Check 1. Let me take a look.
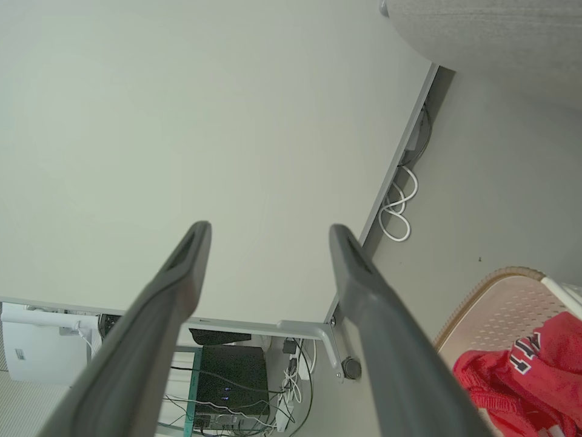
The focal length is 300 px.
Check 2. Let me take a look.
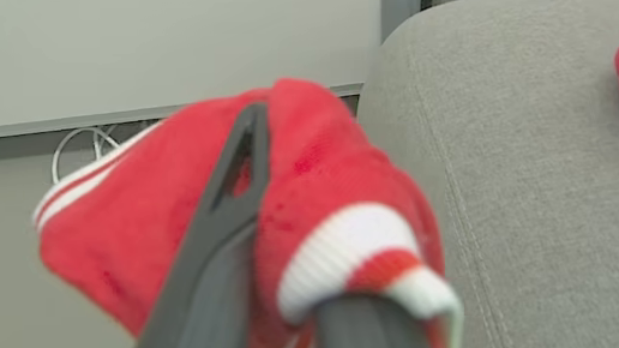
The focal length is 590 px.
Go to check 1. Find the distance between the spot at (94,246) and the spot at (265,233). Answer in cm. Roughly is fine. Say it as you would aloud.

Forty-eight centimetres.

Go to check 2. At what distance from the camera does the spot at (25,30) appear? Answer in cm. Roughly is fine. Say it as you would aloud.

Seventy-six centimetres.

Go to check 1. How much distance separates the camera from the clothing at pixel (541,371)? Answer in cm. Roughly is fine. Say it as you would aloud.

Thirty-three centimetres.

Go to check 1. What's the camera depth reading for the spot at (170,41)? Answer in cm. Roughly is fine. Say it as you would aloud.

Fifty-eight centimetres.

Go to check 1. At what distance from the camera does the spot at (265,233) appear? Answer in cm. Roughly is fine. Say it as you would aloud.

Eighty-five centimetres.

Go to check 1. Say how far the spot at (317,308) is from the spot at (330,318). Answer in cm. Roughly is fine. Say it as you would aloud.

Seven centimetres.

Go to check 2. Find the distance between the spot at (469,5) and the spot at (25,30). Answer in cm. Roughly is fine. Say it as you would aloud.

Fifty-eight centimetres.

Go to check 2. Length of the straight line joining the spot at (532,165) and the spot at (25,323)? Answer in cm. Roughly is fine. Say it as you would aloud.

Sixty-two centimetres.

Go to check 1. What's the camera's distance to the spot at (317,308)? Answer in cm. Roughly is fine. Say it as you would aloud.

One hundred four centimetres.

